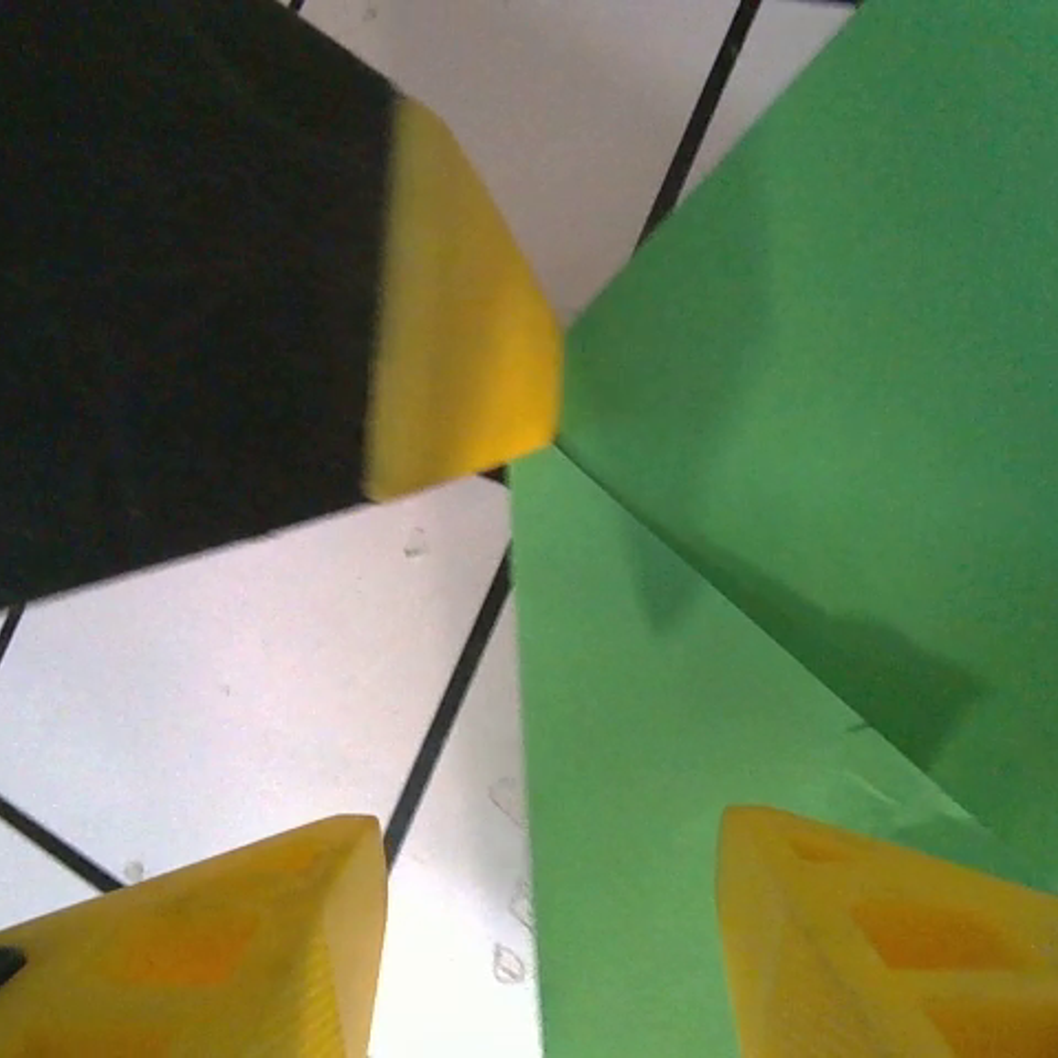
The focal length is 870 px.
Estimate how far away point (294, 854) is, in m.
0.081
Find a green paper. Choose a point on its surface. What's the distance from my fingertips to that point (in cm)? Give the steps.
Where the fingertips would meet: pixel (547, 859), depth ≈ 9.3 cm
Green paper: pixel (657, 726), depth ≈ 13.7 cm
Forward = object depth - fingertip depth = 13.7 - 9.3 = 4.4 cm
Right of the fingertips ≈ 1.8 cm
Down from the fingertips ≈ -0.5 cm
Total distance = √(forward² + right² + down²) = √(4.4² + 1.8² + (-0.5)²) = 4.8 cm
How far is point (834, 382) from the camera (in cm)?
13.8
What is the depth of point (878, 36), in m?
0.144
